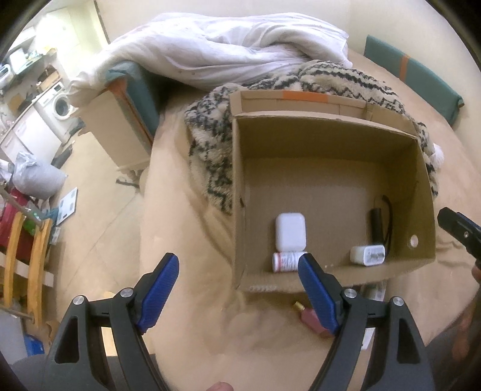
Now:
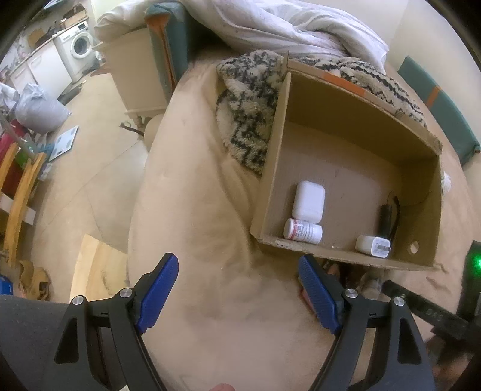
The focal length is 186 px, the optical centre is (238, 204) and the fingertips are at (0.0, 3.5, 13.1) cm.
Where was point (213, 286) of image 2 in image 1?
[217, 326]
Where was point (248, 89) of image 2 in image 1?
[210, 137]
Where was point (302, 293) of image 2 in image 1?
[302, 317]
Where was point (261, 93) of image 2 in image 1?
[224, 137]
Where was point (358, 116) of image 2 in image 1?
[318, 134]
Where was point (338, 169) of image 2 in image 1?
[314, 189]
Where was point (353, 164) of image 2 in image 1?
[330, 179]
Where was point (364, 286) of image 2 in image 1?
[364, 295]
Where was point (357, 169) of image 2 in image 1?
[335, 183]
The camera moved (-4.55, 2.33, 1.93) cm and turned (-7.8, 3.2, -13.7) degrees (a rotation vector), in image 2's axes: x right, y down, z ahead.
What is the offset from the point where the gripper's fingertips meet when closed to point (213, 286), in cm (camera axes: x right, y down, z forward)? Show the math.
Same point in image 1: (217, 326)
Lens distortion: too large to triangulate
Estimated depth ~ 21.1 cm
Right of the camera ~ -3.0 cm
Down from the camera ~ 10.0 cm
From the fingertips = (right, down, depth) - fingertips = (-3.0, 10.0, 21.1) - (0.0, 3.5, 13.1) = (-3.0, 6.5, 8.0) cm
Between the fingers? no
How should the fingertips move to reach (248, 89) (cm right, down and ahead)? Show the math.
Same point in image 1: (210, 137)
Lens distortion: noticeable, but triangulation still works here
Corrected for the turn = (210, 137) rotated by (7.8, -3.2, 13.7) degrees = (218, 100)
Disparity in x = 218 - 248 = -30 px
Pixels from centre = 218 - 238 = -20 px
Depth = (focal length * move right - pixels from centre * move ahead) / disparity = (186 * (-4.55) - (-20) * 1.93) / (-30) = (-846.3 - (-38.6)) / (-30) = -807.7 / (-30) = 26.9 cm
Right of the camera ~ 1.6 cm
Down from the camera ~ -19.3 cm
From the fingertips = (right, down, depth) - fingertips = (1.6, -19.3, 26.9) - (0.0, 3.5, 13.1) = (1.6, -22.8, 13.8) cm
Between the fingers? no
